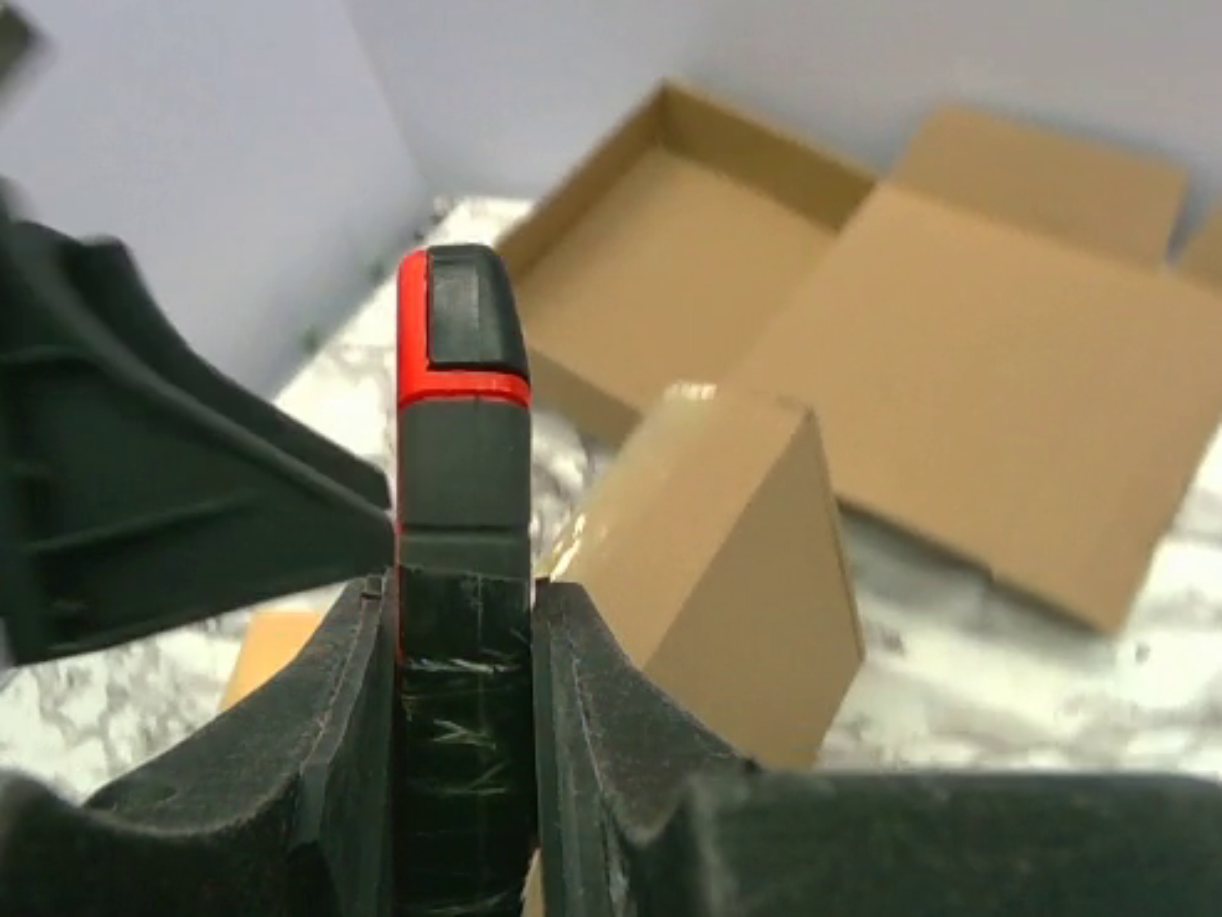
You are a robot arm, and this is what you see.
How wide must the gripper open to fit around the cardboard box seen at (1017, 380), in millimeters? Leave out the unit.
240

Could you estimate how far the cardboard box seen at (1017, 380) is from the camera, in millimeters? Leave out the unit.
553

How far is the red-and-black utility knife from where the picture was taken, in millimeters? Leave out the unit.
118

For the log: distance between the cardboard box seen at (1017, 380) and the red-and-black utility knife seen at (467, 722), in millimeters? Leave out the unit.
531

